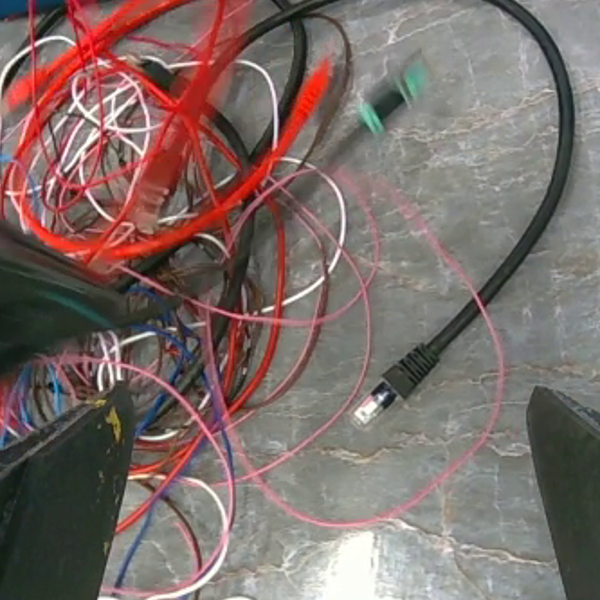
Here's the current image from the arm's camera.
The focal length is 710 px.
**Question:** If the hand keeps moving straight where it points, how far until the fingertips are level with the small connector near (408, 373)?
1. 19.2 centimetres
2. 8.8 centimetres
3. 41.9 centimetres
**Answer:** 2

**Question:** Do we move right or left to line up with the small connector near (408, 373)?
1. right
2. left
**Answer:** 1

